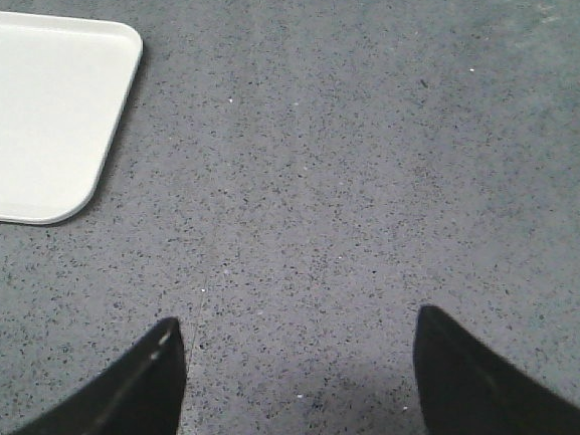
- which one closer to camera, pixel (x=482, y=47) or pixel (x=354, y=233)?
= pixel (x=354, y=233)
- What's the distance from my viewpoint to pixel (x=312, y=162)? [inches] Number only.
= 16.2
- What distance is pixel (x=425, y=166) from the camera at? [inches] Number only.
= 16.3
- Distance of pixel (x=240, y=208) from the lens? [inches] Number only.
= 15.1
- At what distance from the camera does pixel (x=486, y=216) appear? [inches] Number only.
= 15.4
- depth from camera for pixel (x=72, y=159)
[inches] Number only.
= 15.8
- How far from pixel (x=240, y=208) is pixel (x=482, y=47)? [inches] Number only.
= 12.0
